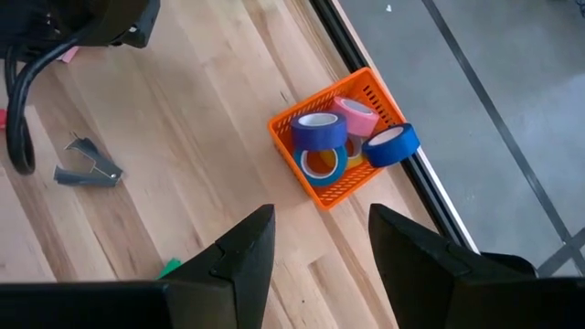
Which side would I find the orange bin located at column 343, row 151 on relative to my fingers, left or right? For the orange bin located at column 343, row 151, it's right.
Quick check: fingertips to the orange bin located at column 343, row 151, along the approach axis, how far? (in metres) 0.219 metres ahead.
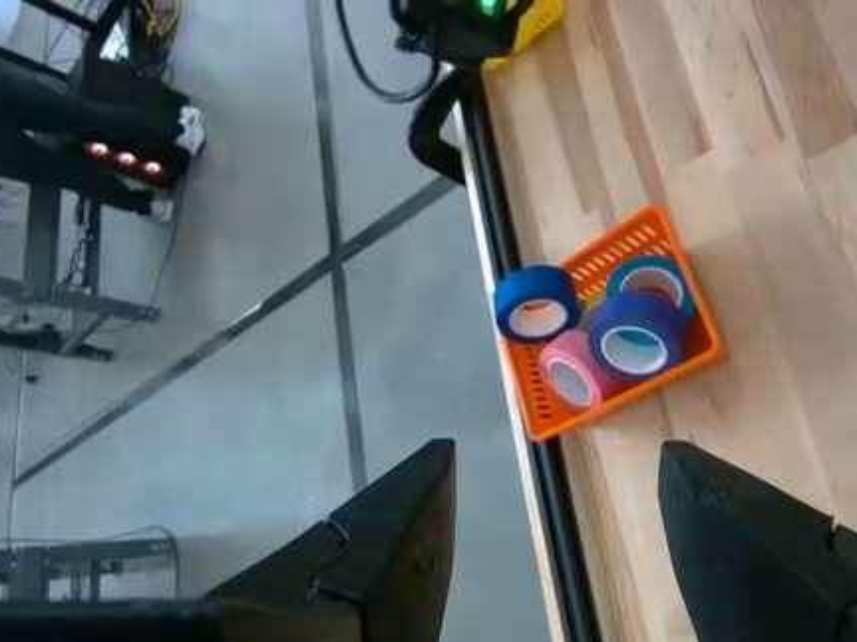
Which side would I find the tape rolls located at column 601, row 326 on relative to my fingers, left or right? For the tape rolls located at column 601, row 326, it's right.
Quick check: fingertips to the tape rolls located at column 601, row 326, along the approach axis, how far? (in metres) 0.298 metres ahead.
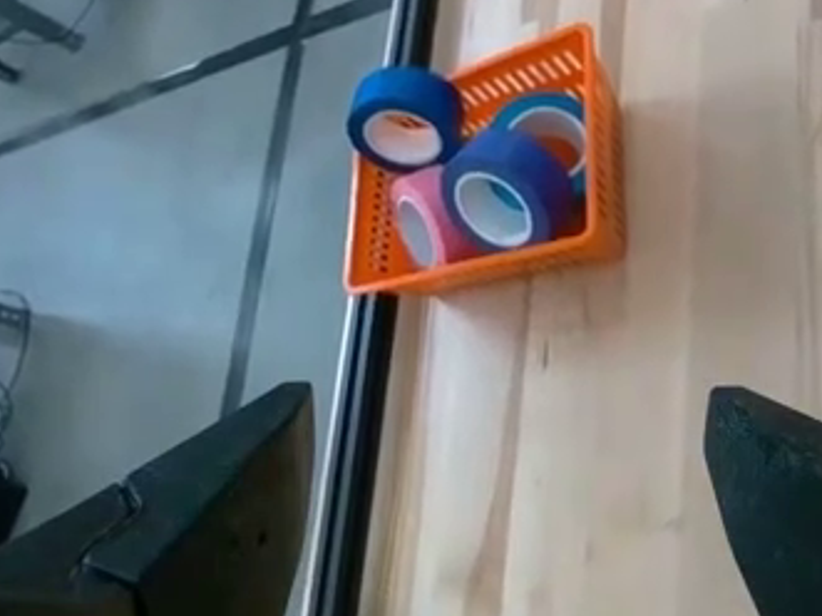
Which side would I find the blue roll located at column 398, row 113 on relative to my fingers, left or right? For the blue roll located at column 398, row 113, it's left.
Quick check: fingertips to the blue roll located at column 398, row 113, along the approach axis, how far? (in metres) 0.331 metres ahead.
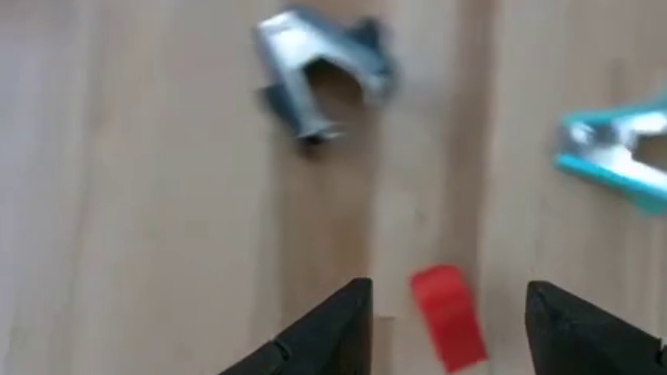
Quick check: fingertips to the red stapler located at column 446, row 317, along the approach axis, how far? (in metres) 0.058 metres ahead.
